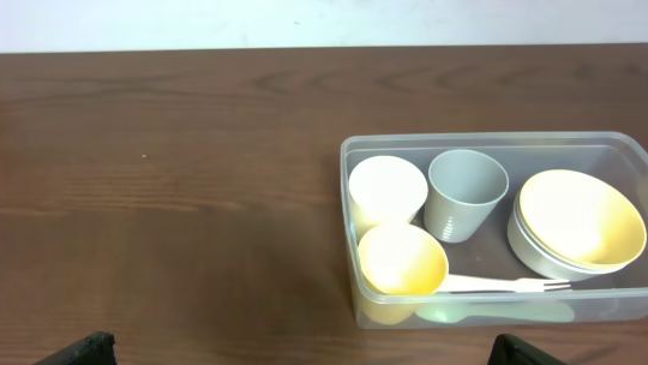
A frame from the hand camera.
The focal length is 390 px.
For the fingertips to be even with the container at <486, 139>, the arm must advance 33.0 cm.
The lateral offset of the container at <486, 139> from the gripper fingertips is 19.8 cm right.
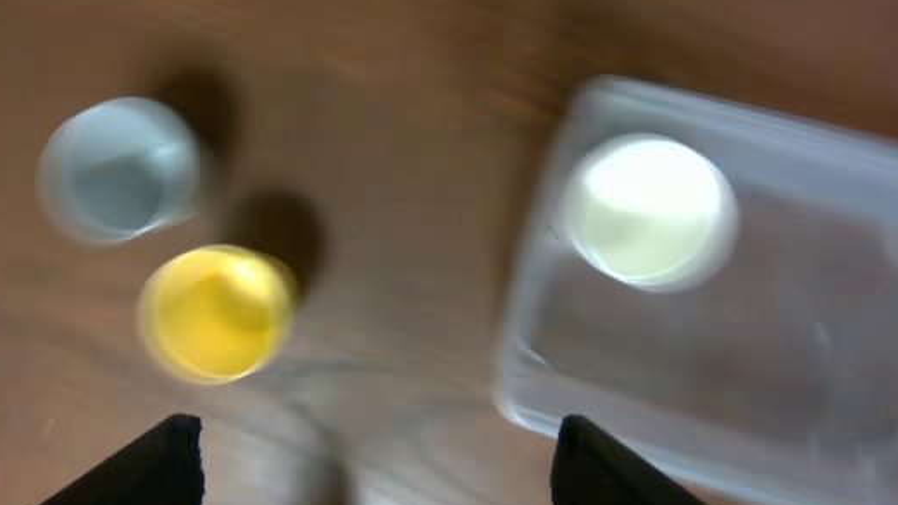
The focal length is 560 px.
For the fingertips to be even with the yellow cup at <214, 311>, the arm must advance 23.7 cm.
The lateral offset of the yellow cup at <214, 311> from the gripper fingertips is 10.1 cm left.
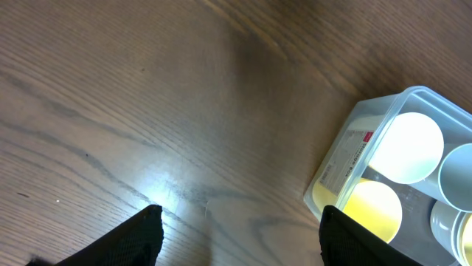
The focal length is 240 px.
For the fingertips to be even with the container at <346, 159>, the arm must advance 15.6 cm.
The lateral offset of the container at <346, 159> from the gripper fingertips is 12.3 cm right.
